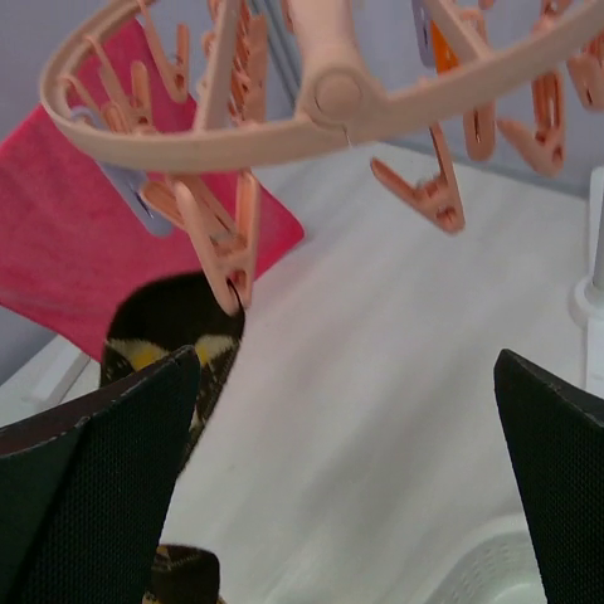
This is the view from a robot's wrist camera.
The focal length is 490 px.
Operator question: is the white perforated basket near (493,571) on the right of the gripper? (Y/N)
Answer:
Y
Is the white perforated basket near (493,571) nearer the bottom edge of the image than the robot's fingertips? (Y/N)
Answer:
Y
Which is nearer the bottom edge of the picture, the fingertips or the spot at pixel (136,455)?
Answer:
the spot at pixel (136,455)
